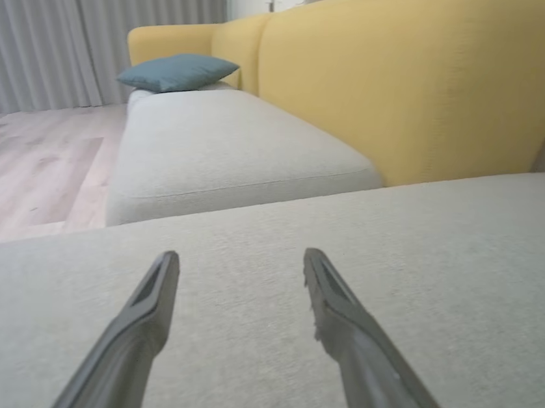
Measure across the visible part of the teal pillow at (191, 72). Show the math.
True span: about 64.0 cm
Edge pixels: (119, 81), (239, 67)
Span in the image = sqrt((239 - 119)^2 + (81 - 67)^2) = 121 px
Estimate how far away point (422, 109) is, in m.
0.58
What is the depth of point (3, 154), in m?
1.94
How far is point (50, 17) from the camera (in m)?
2.83
